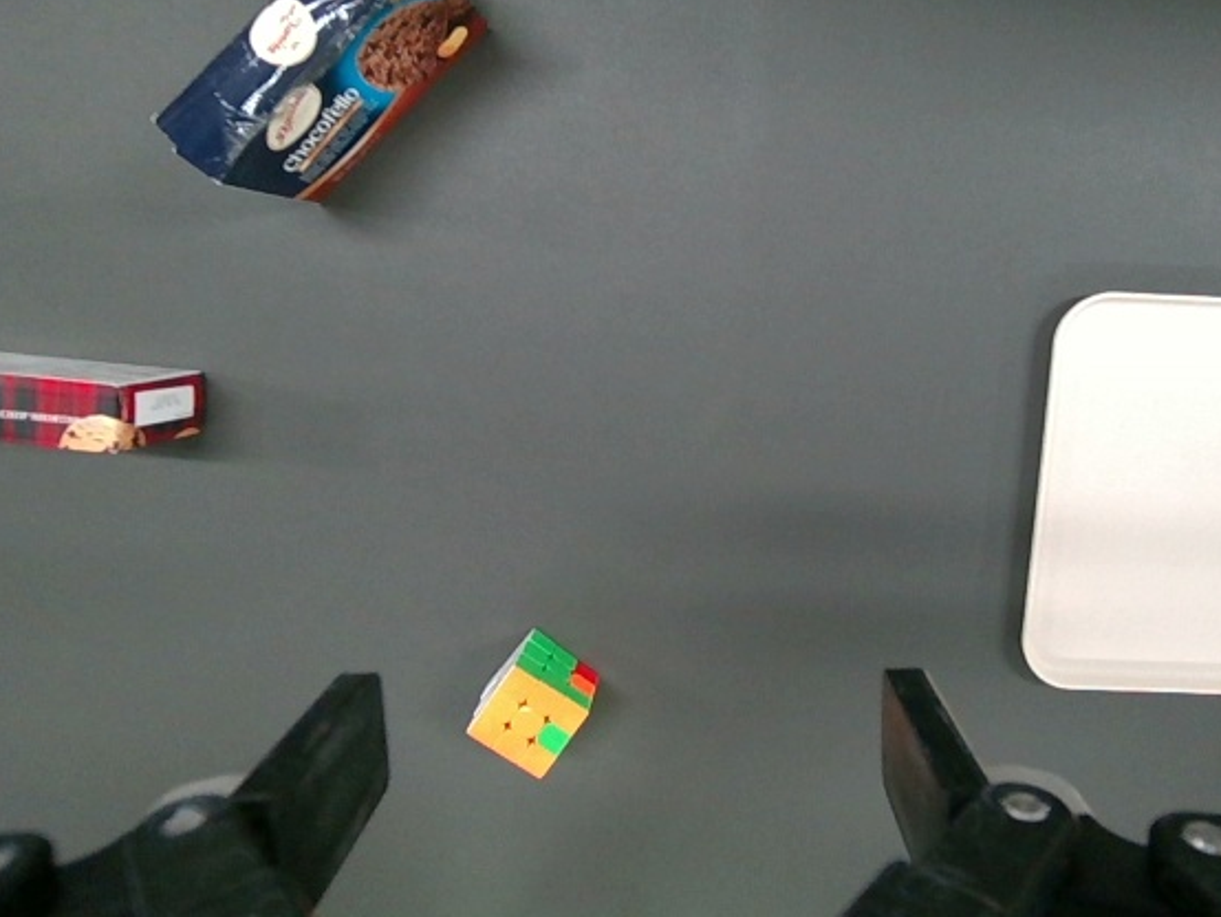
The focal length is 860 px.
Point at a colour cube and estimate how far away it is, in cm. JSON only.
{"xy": [534, 699], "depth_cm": 51.4}
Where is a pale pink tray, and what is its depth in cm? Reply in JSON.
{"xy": [1213, 499], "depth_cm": 55.7}
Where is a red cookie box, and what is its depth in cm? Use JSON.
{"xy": [87, 406], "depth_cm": 46.9}
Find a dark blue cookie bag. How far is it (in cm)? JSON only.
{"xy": [318, 76], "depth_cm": 42.3}
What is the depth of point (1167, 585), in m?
0.566
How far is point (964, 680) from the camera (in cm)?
57.8
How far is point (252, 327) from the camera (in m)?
0.542
